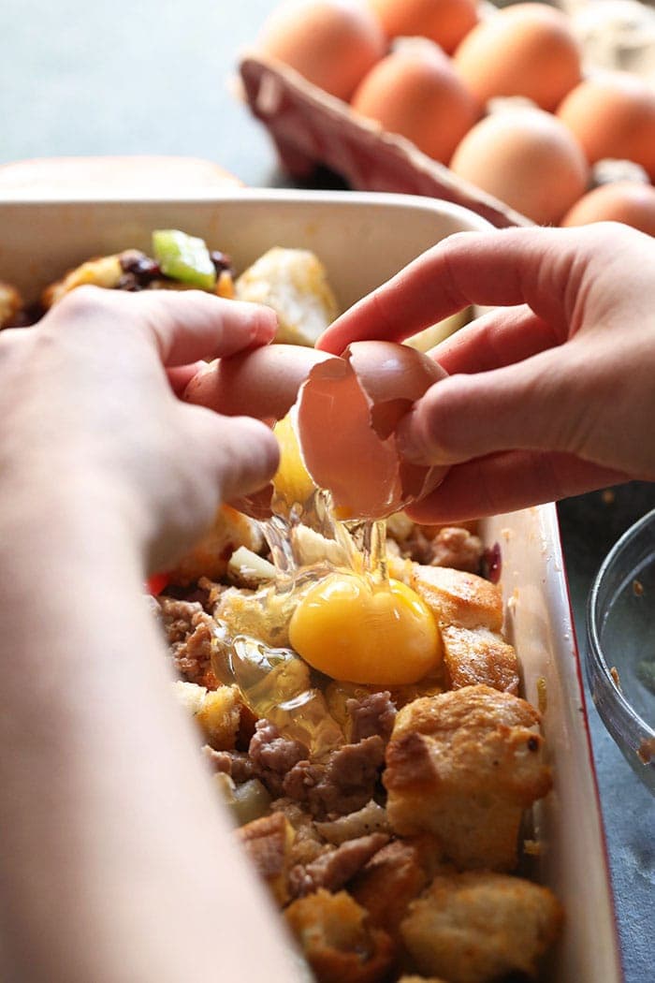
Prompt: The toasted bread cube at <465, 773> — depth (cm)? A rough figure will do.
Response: 38 centimeters

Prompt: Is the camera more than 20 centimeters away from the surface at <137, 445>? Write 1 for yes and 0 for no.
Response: 1

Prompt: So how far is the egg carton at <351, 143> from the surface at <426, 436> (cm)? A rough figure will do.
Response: 29 centimeters

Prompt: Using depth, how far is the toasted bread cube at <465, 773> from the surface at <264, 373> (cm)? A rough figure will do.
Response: 12 centimeters

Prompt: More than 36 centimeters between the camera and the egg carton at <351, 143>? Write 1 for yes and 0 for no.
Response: 1

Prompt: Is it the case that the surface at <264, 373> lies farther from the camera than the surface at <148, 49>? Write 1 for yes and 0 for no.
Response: 0

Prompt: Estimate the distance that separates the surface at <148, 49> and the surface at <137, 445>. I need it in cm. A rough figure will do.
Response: 56 centimeters

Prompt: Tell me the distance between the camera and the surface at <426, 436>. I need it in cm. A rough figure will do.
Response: 38 centimeters

